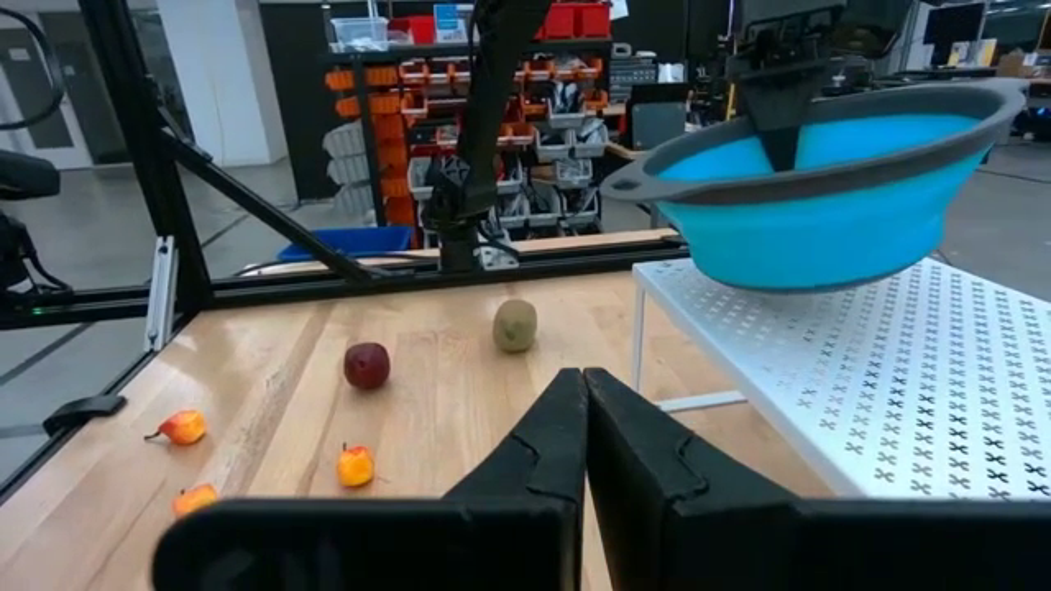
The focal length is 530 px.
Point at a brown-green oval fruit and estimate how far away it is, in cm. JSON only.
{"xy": [516, 314], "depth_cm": 56.7}
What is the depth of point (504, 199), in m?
2.408
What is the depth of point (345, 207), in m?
2.855
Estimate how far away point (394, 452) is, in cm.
43.5
